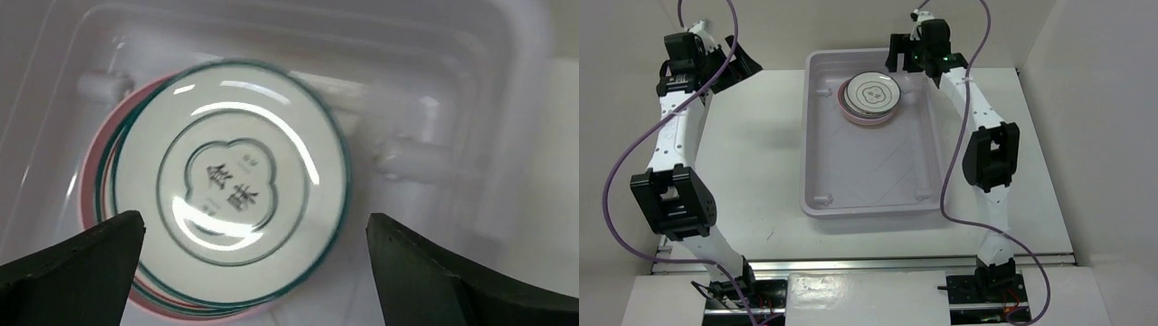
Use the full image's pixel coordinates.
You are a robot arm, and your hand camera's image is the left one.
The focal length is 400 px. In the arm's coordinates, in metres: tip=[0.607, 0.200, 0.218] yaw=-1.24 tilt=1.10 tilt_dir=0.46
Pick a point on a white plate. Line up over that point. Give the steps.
White plate: at (241, 179)
Where the gripper would land: (307, 239)
Offset right in the picture ~ -0.053 m
Offset up in the picture ~ 0.046 m
Picture right, in the arm's axes = (cos(yaw), sin(yaw)) = (cos(-1.24), sin(-1.24)) = (0.325, -0.946)
Picture up, in the arm's axes = (-sin(yaw), cos(yaw)) = (0.946, 0.325)
Move = offset right * picture right + offset up * picture up = -0.053 * (0.325, -0.946) + 0.046 * (0.946, 0.325) = (0.026, 0.065) m
New position = tip + move = (0.607, 0.200) + (0.026, 0.065) = (0.633, 0.265) m
Length of the move = sqrt(0.026**2 + 0.065**2) = 0.070 m
Lined up before the move (within 0.02 m)? 0.070 >= 0.02, so no
